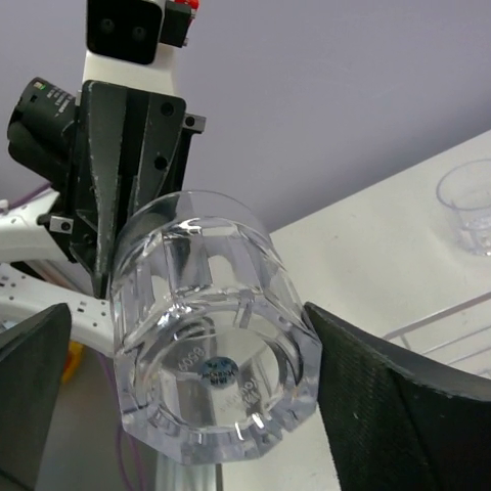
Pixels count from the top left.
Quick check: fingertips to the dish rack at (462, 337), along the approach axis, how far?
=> Roughly 5.0 inches ahead of the tips.
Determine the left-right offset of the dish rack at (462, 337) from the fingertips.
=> It comes to 12.0 inches right.
